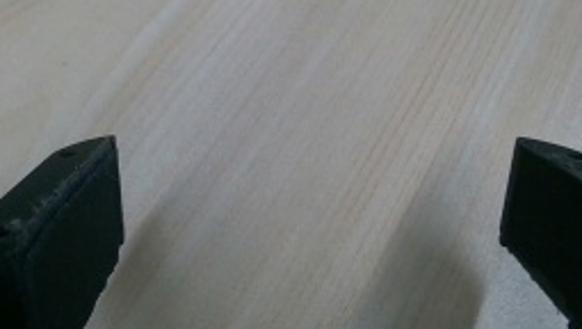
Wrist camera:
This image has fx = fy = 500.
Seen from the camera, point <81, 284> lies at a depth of 7.6 cm.
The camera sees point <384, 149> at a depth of 12.2 cm.
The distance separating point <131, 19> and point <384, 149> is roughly 7.6 cm.
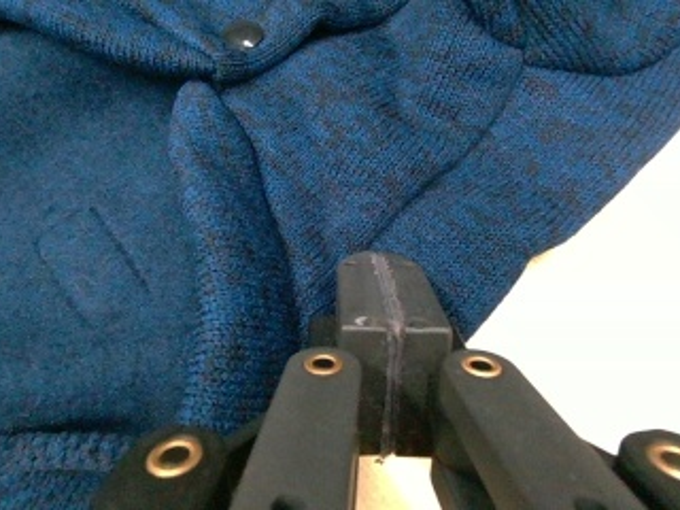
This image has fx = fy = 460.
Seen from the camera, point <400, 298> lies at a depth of 8.6 cm.
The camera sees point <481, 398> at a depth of 6.5 cm.
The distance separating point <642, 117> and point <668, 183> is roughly 1.8 cm.
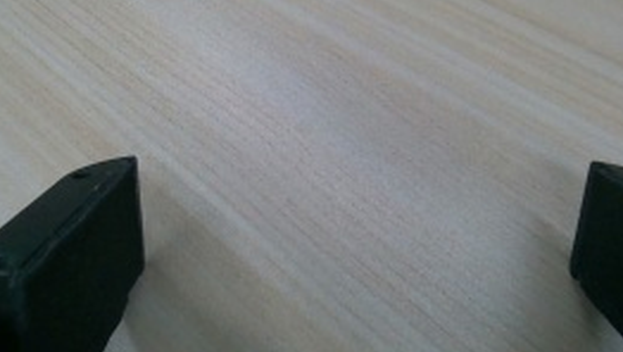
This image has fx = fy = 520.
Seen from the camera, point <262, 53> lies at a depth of 12.6 cm.
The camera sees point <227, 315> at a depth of 10.1 cm.
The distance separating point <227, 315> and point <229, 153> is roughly 3.5 cm.
